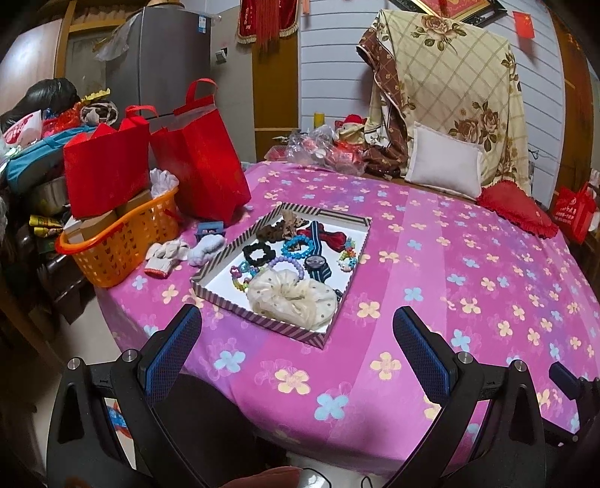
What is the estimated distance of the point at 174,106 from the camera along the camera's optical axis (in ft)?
3.214

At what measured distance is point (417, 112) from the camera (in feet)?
3.122

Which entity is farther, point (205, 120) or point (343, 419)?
point (205, 120)

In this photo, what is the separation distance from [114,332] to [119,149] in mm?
493

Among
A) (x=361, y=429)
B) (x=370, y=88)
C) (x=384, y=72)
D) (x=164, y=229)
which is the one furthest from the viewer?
(x=370, y=88)

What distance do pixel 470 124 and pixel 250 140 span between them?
4.672 ft

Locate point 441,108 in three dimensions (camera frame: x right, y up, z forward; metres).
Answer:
(0.747, 0.707, 0.860)

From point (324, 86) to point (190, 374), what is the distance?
1.467 m

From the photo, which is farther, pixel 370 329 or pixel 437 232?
pixel 437 232

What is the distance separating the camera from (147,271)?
0.381 m

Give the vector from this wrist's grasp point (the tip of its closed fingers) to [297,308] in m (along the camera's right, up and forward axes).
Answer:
(0.001, -0.046, 0.160)

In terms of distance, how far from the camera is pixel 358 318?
0.317 metres

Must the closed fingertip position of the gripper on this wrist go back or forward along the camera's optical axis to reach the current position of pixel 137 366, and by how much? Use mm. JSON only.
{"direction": "back", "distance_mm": 69}

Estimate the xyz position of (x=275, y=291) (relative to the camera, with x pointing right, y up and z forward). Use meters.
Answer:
(-0.029, -0.063, 0.316)

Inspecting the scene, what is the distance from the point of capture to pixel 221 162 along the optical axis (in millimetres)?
457

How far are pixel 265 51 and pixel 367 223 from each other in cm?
140.0

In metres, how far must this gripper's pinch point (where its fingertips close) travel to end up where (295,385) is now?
0.164

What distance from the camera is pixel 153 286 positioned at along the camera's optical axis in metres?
0.365

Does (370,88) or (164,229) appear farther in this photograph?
(370,88)

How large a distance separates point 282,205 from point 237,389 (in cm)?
43.9

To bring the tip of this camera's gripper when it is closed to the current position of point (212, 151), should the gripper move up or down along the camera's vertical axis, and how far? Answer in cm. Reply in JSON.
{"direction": "up", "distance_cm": 23.1}

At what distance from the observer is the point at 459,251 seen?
0.449 m

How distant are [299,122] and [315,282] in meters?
1.274

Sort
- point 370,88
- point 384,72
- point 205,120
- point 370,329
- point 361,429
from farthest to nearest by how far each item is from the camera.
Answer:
point 370,88 > point 384,72 > point 205,120 > point 370,329 > point 361,429

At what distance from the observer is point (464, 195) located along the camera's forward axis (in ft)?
2.793

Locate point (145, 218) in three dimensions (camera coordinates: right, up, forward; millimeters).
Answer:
(-319, 57, 412)

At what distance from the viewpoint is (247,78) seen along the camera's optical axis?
1275 mm
